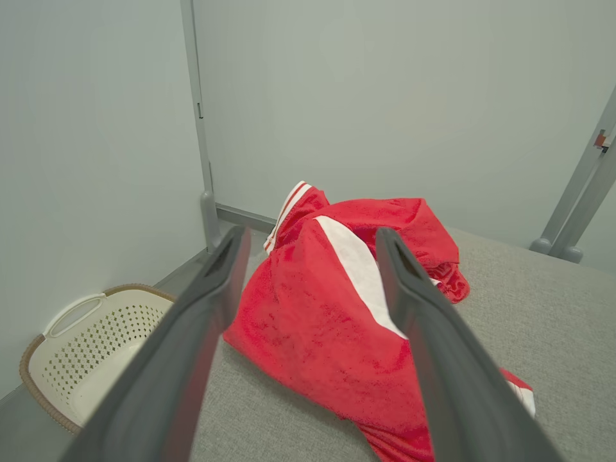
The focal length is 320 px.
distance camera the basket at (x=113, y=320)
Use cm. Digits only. 63.0
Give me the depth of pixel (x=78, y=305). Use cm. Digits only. 57.1
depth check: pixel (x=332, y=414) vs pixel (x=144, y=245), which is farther pixel (x=144, y=245)
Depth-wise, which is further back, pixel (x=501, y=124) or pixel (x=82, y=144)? pixel (x=501, y=124)
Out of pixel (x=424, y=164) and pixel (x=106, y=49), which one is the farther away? pixel (x=424, y=164)
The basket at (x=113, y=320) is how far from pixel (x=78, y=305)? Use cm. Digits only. 8.0
